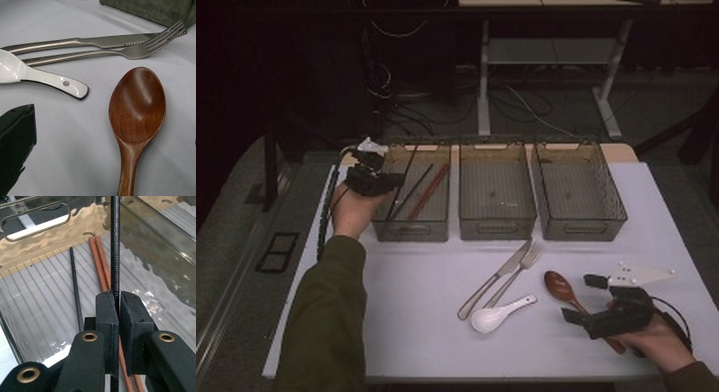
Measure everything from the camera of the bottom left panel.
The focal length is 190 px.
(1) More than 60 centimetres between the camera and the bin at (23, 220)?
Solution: Yes.
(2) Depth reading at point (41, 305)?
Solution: 21.4 centimetres.
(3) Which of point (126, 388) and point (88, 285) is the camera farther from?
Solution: Point (88, 285).
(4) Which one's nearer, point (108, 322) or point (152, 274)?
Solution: Point (108, 322).
